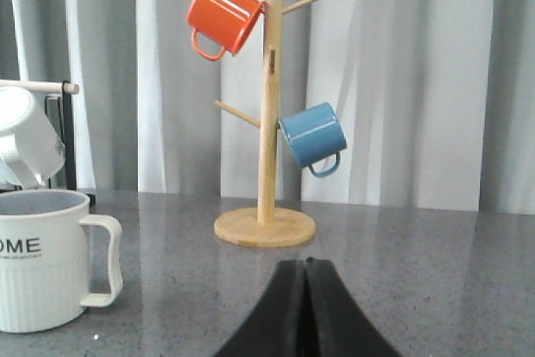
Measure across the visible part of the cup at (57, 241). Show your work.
True size: about 12.2 cm
Endpoints: (57, 189), (57, 325)
Apparent size = 325 - 189 = 136 px
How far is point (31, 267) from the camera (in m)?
0.369
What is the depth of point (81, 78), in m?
0.756
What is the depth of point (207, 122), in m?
0.814
